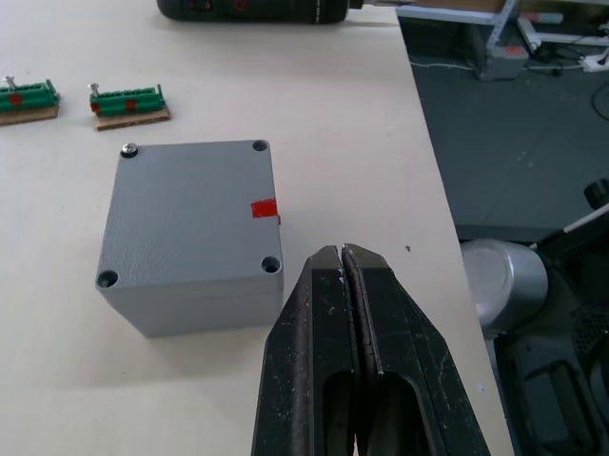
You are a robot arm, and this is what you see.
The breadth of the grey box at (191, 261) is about 71 mm.
